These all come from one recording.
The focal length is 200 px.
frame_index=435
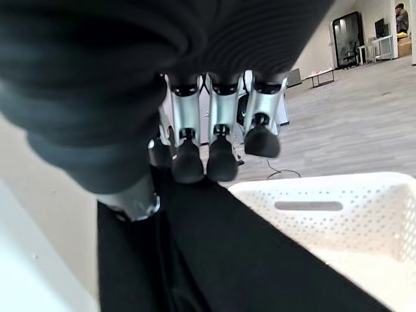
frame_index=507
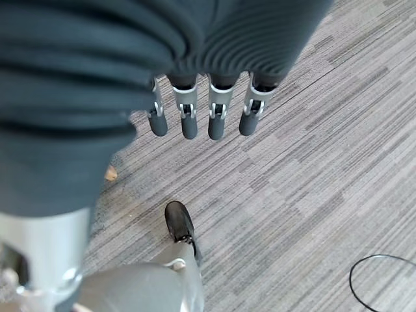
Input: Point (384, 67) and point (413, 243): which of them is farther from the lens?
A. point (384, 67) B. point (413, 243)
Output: A. point (384, 67)
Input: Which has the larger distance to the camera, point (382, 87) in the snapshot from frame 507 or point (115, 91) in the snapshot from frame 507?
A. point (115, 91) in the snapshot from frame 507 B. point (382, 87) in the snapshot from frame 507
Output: B. point (382, 87) in the snapshot from frame 507
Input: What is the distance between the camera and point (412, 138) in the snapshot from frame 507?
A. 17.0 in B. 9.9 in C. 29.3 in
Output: C. 29.3 in
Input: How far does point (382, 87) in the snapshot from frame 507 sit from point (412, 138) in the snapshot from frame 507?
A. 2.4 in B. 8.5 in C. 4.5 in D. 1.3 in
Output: B. 8.5 in
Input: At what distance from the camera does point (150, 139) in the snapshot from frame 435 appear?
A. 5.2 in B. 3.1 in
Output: B. 3.1 in
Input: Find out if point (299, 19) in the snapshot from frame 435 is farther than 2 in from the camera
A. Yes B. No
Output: A. Yes
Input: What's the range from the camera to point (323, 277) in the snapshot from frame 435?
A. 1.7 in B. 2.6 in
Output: B. 2.6 in
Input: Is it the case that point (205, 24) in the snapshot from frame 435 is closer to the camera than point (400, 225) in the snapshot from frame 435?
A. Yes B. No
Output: A. Yes
